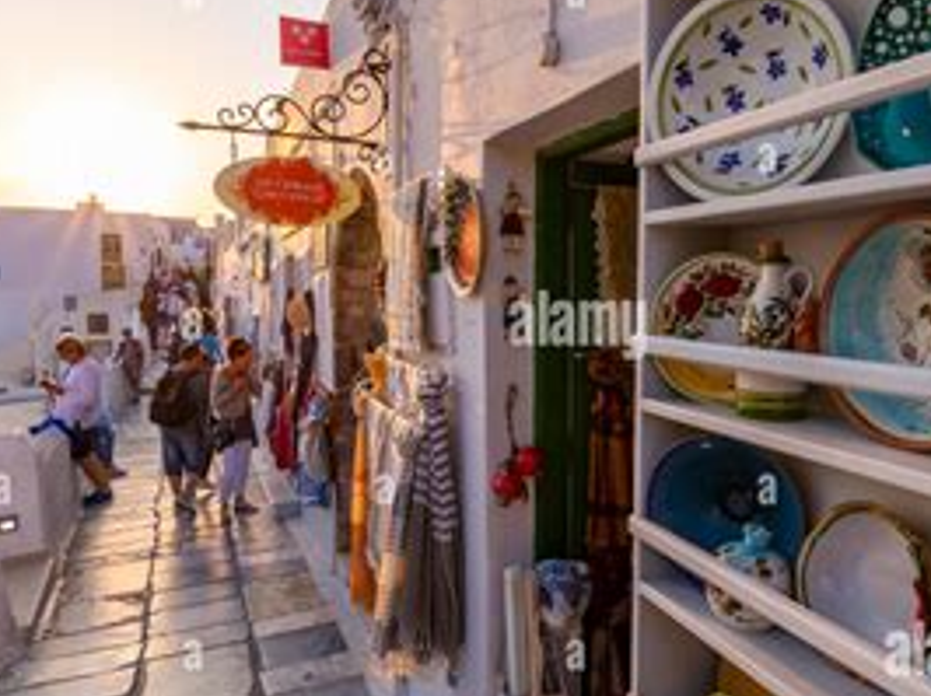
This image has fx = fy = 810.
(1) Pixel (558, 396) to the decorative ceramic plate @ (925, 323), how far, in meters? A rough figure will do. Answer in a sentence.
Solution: The distance is about 1.2 m.
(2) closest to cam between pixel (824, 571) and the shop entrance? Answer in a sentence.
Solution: Pixel (824, 571) is nearer the lens.
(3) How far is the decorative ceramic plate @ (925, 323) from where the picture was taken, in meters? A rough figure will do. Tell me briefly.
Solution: Roughly 0.9 m from the viewpoint.
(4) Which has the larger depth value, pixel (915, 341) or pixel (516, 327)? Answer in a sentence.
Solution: Pixel (516, 327) is further away.
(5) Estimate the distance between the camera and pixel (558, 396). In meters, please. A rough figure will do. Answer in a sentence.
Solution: I'd estimate 1.9 m.
